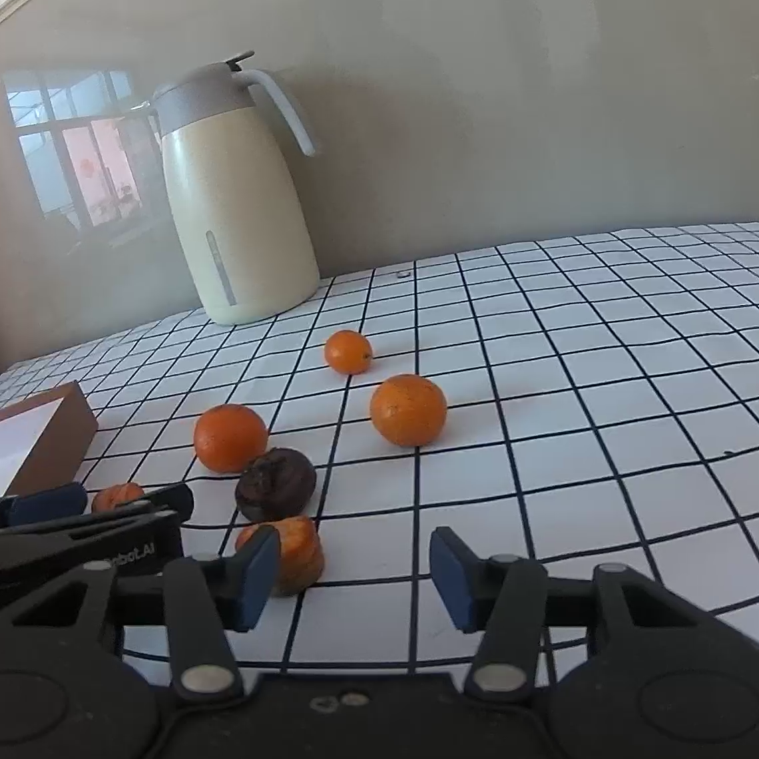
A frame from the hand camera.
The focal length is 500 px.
If the robot picked up the black grid, it would carry it to the smaller orange at column 347, row 350 by moving it to the left in the frame.
Taking the smaller orange at column 347, row 350 as reference, the grey lid appears on the left side in the photo.
The answer for where the smaller orange at column 347, row 350 is vertically in the image relative to the grey lid is down.
toward the grey lid, the camera-relative depth direction for the black grid: farther
the depth move for the smaller orange at column 347, row 350 to reach the black grid, relative to the camera, is closer
Sliding the grey lid over to the black grid would move it in the image in this vertical direction: down.
